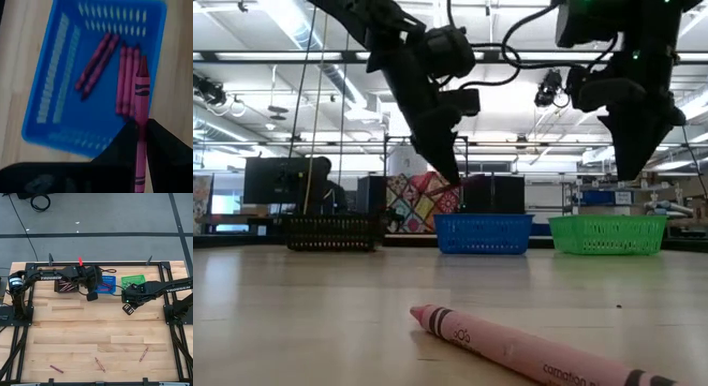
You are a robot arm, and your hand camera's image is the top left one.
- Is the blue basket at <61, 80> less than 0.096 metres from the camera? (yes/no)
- No.
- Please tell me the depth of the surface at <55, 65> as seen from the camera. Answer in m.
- ~0.196 metres.
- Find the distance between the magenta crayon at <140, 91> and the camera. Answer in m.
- ~0.090 metres.
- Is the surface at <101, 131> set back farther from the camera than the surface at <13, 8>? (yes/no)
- No.
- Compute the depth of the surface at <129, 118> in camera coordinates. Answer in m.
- ~0.199 metres.
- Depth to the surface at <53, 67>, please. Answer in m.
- ~0.194 metres.
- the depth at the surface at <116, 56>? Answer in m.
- ~0.214 metres.
